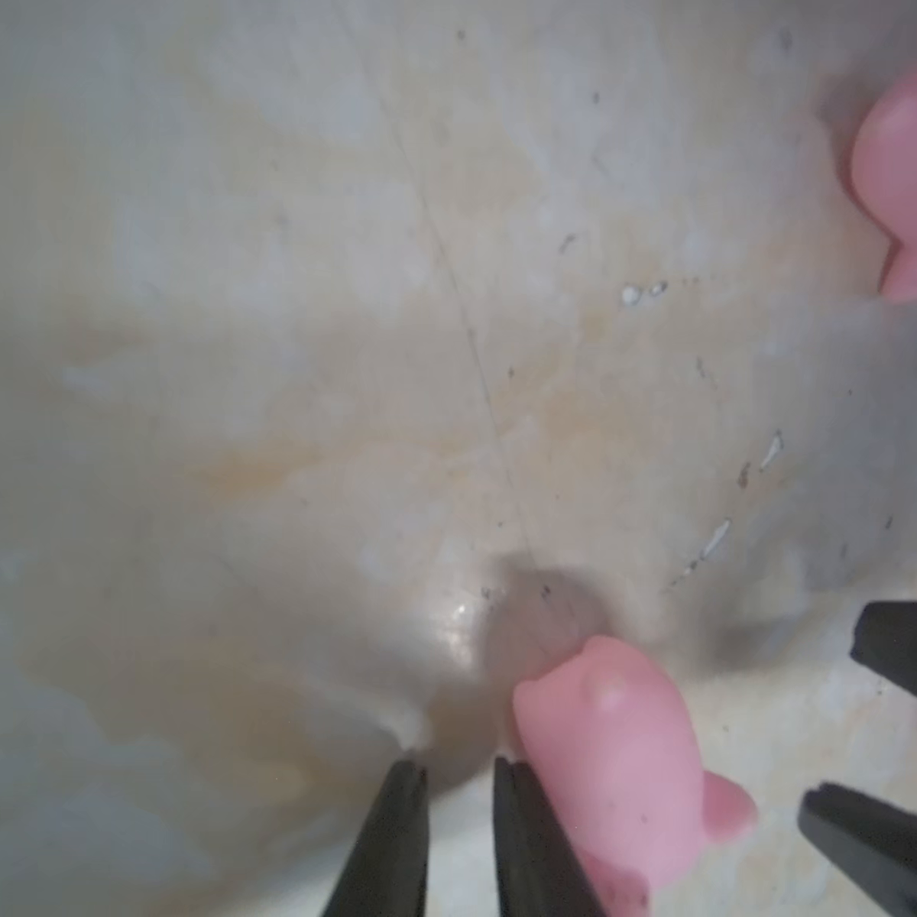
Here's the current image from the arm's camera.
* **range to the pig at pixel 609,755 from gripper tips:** 31 millimeters
